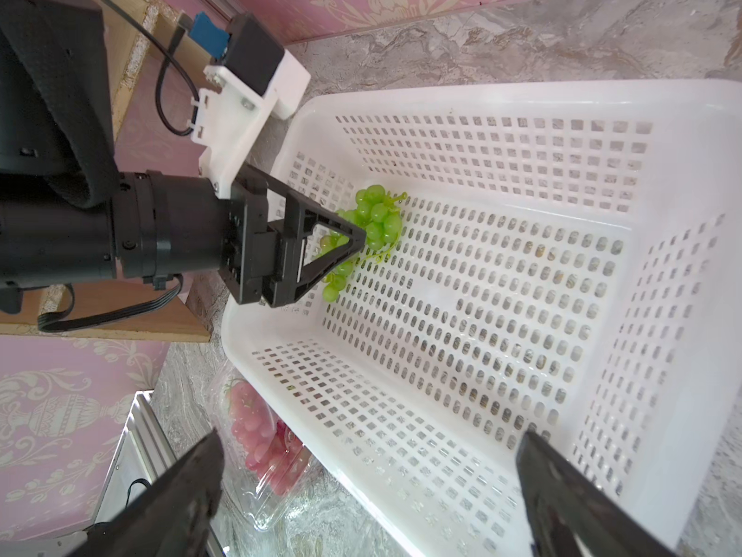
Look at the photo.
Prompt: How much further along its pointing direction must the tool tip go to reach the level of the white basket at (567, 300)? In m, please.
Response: approximately 0.150 m

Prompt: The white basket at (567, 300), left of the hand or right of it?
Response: right

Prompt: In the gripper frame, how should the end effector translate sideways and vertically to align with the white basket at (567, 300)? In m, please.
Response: right by 0.158 m, down by 0.040 m

